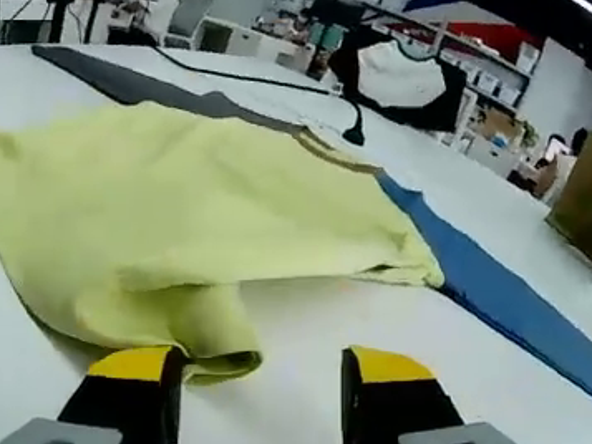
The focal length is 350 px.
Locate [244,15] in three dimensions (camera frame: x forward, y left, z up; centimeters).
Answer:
(555.8, 88.2, 377.9)

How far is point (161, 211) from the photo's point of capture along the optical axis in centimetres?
19.0

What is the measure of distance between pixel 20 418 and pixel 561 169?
2.695m

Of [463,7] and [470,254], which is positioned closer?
[470,254]

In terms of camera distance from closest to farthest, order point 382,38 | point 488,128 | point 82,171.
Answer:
1. point 82,171
2. point 382,38
3. point 488,128

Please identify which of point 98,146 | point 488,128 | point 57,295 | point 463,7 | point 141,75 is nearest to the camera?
point 57,295

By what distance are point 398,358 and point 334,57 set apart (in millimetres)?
1182

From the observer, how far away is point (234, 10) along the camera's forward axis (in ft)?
18.378

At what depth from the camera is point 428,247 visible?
11.36 inches

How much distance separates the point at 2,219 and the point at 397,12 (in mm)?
5674

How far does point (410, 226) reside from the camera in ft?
1.028

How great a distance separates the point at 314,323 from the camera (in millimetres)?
173

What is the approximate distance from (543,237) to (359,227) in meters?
0.486

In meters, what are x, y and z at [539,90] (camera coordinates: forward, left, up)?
(3.754, -3.473, 1.714)

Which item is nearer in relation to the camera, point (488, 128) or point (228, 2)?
point (488, 128)

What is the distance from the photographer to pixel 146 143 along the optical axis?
268 mm

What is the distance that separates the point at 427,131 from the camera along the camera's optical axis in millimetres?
1000

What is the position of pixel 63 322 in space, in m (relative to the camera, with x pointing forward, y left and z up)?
(0.109, 0.088, -0.041)

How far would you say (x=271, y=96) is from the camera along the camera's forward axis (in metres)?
0.602

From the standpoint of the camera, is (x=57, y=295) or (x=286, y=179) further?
(x=286, y=179)

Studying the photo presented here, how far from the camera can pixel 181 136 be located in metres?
0.305

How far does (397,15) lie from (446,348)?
219.59 inches

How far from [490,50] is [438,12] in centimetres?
101.3
